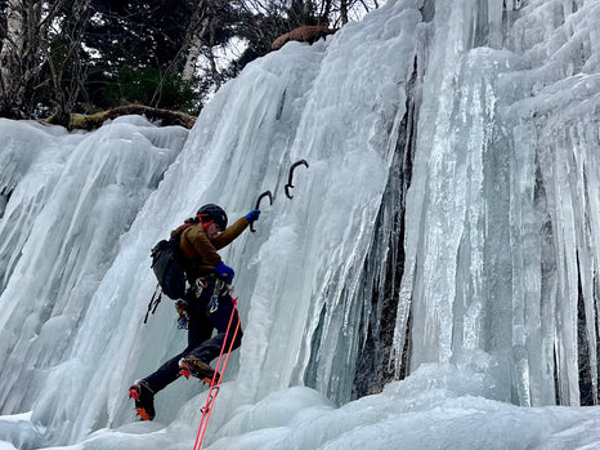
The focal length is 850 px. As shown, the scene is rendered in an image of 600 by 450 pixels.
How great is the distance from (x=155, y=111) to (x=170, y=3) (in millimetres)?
6185

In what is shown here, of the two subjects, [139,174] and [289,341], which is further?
[139,174]

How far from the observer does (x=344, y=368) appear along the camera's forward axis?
5304 mm

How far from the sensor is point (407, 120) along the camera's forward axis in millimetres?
6071

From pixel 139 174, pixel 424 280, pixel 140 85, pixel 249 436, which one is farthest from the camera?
pixel 140 85

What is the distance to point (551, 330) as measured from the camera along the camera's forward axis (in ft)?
14.6

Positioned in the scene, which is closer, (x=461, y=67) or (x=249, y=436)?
(x=249, y=436)

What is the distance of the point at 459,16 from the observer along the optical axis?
6218 millimetres

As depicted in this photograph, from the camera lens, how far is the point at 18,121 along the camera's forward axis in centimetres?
877

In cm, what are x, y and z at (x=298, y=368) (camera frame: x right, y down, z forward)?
(0, 84, 502)

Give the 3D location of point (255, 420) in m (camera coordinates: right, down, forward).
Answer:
(-0.22, 0.99, 4.35)

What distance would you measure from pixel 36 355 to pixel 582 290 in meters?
3.96

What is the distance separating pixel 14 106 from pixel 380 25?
195 inches

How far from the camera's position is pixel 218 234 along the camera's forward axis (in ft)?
16.9

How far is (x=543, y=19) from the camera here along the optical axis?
571 centimetres

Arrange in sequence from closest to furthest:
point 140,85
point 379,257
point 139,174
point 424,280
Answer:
point 424,280
point 379,257
point 139,174
point 140,85

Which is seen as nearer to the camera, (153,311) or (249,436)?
(249,436)

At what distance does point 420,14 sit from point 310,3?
24.8ft

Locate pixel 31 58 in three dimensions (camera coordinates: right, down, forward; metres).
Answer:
(-2.96, -1.85, 10.00)

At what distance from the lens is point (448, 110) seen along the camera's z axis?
5.44m

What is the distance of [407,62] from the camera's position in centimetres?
634

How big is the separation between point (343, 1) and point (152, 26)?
10.6 ft

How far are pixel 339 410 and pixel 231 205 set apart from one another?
2.69 m
